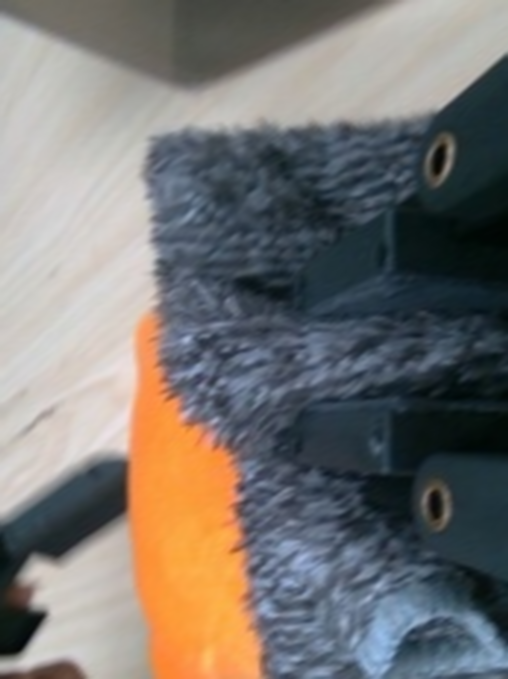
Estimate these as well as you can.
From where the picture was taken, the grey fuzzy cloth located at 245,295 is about 0.090 m away.
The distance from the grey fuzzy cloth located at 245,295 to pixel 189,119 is 0.270 m.
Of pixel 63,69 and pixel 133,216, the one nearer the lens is pixel 133,216.
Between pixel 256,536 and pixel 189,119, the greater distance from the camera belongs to pixel 189,119.
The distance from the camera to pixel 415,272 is 0.070 m.
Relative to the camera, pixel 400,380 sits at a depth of 0.079 m.
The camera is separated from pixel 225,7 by 0.270 m.
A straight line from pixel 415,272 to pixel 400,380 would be 0.015 m long.
